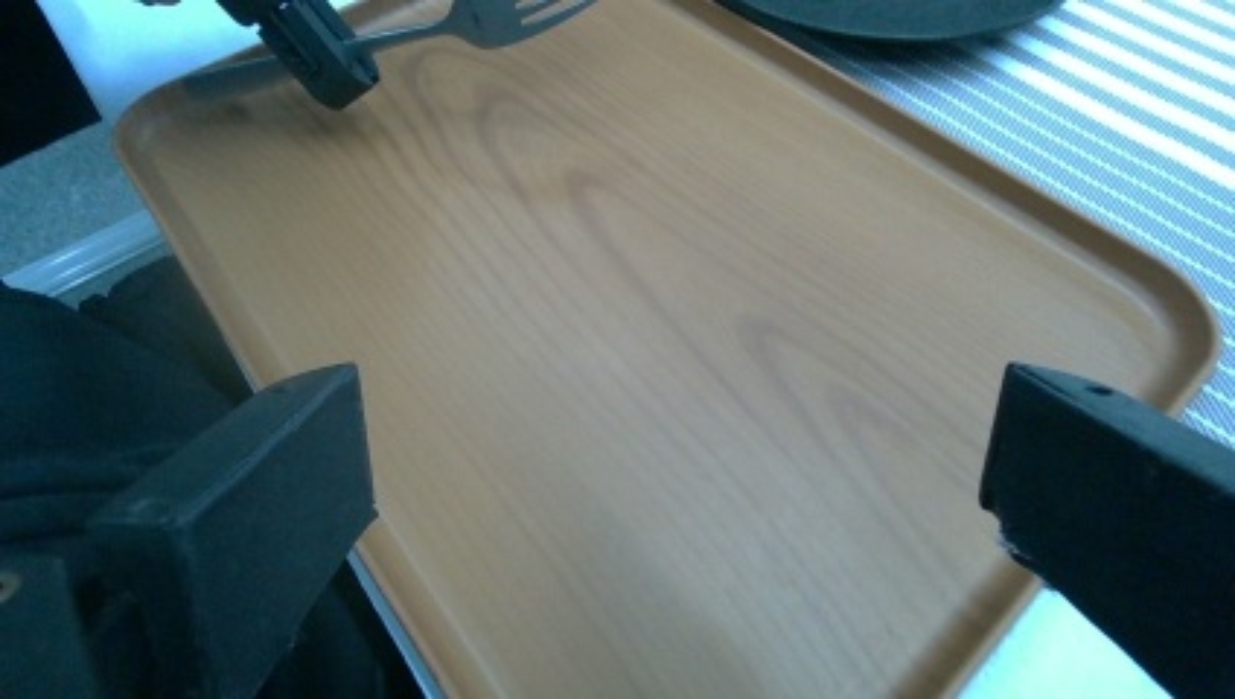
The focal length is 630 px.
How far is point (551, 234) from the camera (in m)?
0.25
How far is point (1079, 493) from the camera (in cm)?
7.8
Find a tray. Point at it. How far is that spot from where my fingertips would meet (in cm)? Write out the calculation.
Where the fingertips would meet: at (665, 397), depth ~ 11.2 cm
Tray: at (680, 283), depth ~ 23.3 cm
Forward = object depth - fingertip depth = 23.3 - 11.2 = 12.1 cm
Right of the fingertips ~ 1.5 cm
Down from the fingertips ~ -3.3 cm
Distance = sqrt(forward**2 + right**2 + down**2) = sqrt(12.1**2 + 1.5**2 + (-3.3)**2) = 12.6 cm
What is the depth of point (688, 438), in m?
0.20
